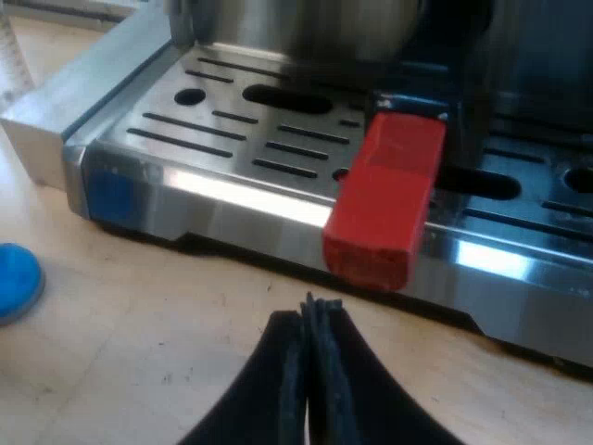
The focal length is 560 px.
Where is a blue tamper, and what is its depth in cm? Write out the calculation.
Pixel: (14, 278)
Edge pixels: (22, 247), (22, 315)
Apparent size = 315 - 247 = 68 px
Physical size: about 3.7 cm
Distance from the camera = focal length * physical size / apparent size = 560 * 3.7 / 68 = 30.5 cm
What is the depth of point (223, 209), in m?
0.288
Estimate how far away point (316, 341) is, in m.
0.100
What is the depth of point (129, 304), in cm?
30.5
